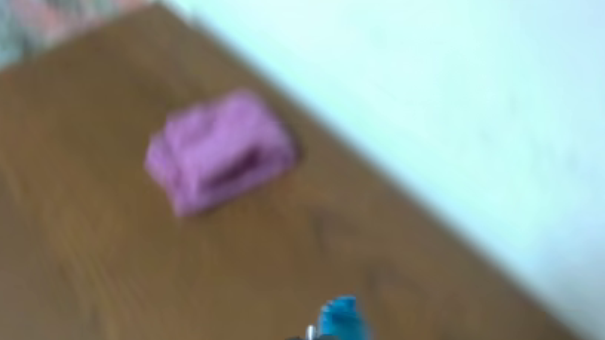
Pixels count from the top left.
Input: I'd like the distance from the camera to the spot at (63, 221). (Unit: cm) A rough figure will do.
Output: 56
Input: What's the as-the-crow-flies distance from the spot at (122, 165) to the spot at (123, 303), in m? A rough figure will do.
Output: 0.19
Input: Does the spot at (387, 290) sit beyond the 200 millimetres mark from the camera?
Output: yep
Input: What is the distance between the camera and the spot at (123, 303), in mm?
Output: 492
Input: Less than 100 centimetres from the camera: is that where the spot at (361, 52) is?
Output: yep
